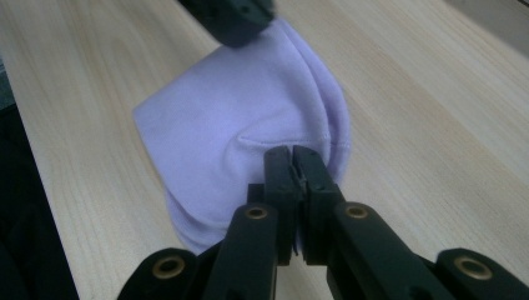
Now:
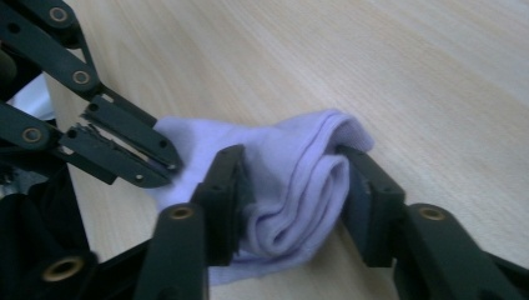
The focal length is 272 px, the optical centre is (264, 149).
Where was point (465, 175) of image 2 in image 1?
[398, 148]
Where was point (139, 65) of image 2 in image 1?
[113, 21]
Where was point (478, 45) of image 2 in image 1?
[413, 56]
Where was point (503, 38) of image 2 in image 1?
[429, 53]
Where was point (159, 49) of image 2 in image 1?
[137, 10]
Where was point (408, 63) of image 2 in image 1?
[364, 60]
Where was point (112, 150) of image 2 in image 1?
moved
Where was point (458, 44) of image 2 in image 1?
[400, 52]
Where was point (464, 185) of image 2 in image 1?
[396, 155]
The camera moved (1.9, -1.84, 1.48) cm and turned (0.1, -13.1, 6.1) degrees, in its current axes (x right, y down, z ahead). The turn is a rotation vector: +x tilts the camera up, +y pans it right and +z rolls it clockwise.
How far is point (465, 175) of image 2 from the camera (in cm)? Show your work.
Match in image 1: (398, 148)
Lens distortion: small
Corrected for the turn = (398, 148) rotated by (-0.1, 13.1, -6.1) degrees = (486, 128)
Shift in y = 128 - 175 = -47 px
Pixels from centre = 128 - 149 = -21 px
Depth = (focal length · move down - pixels from centre · move ahead) / shift = (272 · (-1.84) - (-21) · 1.48) / (-47) = (-500.48 - (-31.08)) / (-47) = -469.4 / (-47) = 10.0 cm
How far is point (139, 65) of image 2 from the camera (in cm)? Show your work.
Match in image 1: (113, 21)
Lens distortion: small
Corrected for the turn = (113, 21) rotated by (-0.1, 13.1, -6.1) degrees = (175, 46)
Shift in x = 175 - 139 = 36 px
Pixels from centre = 175 - 264 = -89 px
Depth = (focal length · move right - pixels from centre · move ahead) / shift = (272 · 1.9 - (-89) · 1.48) / 36 = (516.8 - (-131.72)) / 36 = 648.52 / 36 = 18.0 cm
